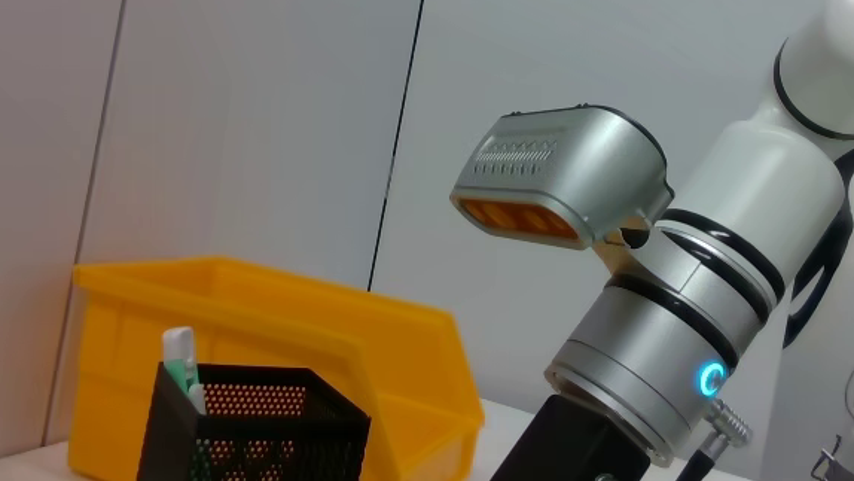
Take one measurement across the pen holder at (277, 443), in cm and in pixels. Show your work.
Physical size ~ 9.6 cm
Edges: (145, 439), (366, 439)
Size in pixels = 366 - 145 = 221 px
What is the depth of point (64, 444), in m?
0.574
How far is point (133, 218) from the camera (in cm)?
60.6
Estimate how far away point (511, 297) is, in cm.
90.4
